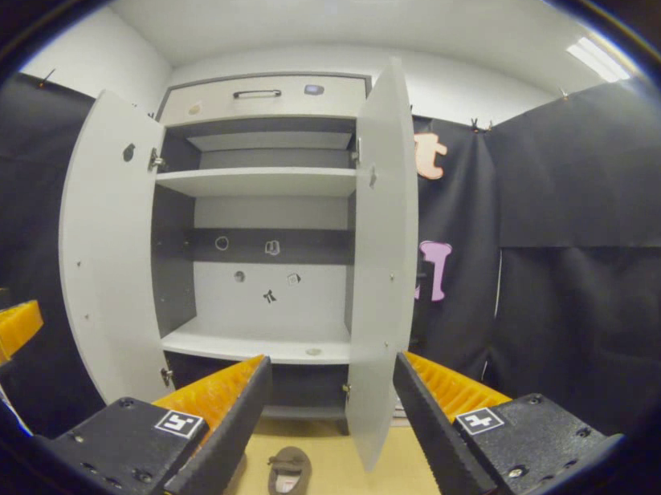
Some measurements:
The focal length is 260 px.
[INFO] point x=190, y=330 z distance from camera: 60 centimetres
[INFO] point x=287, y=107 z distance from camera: 50 centimetres
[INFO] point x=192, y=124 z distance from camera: 48 centimetres
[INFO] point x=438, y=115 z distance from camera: 111 centimetres
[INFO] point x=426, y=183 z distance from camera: 109 centimetres
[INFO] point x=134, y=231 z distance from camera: 42 centimetres
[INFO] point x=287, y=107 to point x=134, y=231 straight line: 45 centimetres
